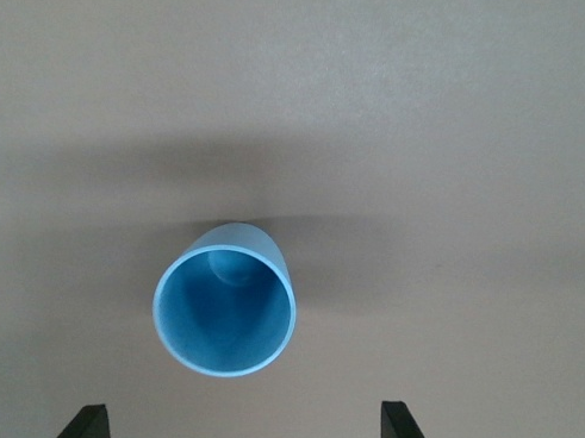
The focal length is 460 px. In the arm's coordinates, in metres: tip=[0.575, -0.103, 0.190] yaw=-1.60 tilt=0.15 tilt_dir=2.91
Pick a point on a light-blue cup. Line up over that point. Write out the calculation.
Light-blue cup: pixel (223, 300)
Spot straight below the gripper: (266, 253)
Error right in the image ~ -0.032 m
Error up in the image ~ -0.031 m
Image right, in the arm's axes = (cos(yaw), sin(yaw)) = (cos(-1.60), sin(-1.60)) = (-0.029, -1.000)
Image up, in the arm's axes = (-sin(yaw), cos(yaw)) = (1.000, -0.029)
Move = error right * image right + error up * image up = -0.032 * (-0.029, -1.000) + (-0.031) * (1.000, -0.029) = (-0.030, 0.033) m
Goal = tip + move = (0.575, -0.103) + (-0.030, 0.033) = (0.545, -0.070) m
Distance to move = sqrt((-0.030)**2 + 0.033**2) = 0.045 m
Lined up before moving (within 0.02 m)? 0.045 >= 0.02, so no
